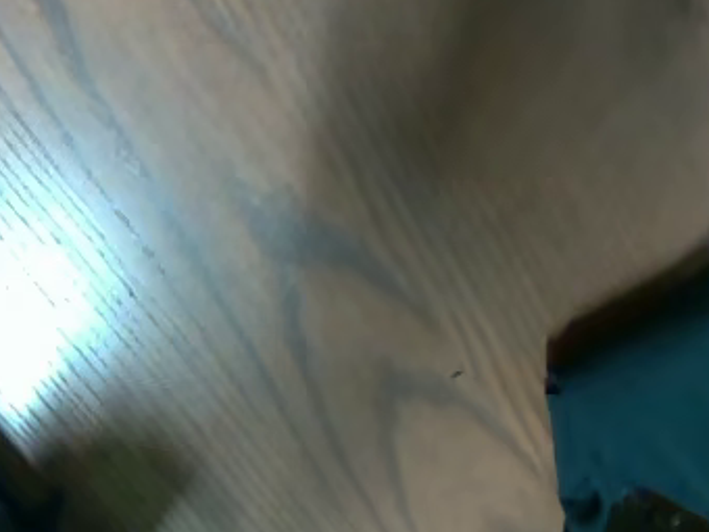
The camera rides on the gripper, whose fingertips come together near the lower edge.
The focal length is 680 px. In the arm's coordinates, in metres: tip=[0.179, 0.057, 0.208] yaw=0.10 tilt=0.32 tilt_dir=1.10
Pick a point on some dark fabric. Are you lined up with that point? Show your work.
Dark fabric: at (689, 420)
Where the gripper would land: (223, 269)
Gap right in the image ~ 0.211 m
Gap up in the image ~ -0.065 m
Image right, in the arm's axes = (cos(yaw), sin(yaw)) = (cos(0.10), sin(0.10)) = (0.995, 0.100)
Image up, in the arm's axes = (-sin(yaw), cos(yaw)) = (-0.100, 0.995)
Move = gap right * image right + gap up * image up = 0.211 * (0.995, 0.100) + (-0.065) * (-0.100, 0.995) = (0.216, -0.044) m
Target = tip + move = (0.179, 0.057) + (0.216, -0.044) = (0.395, 0.013) m
Length of the move = sqrt(0.216**2 + (-0.044)**2) = 0.220 m
Lined up (within 0.02 m)? 0.220 >= 0.02, so no
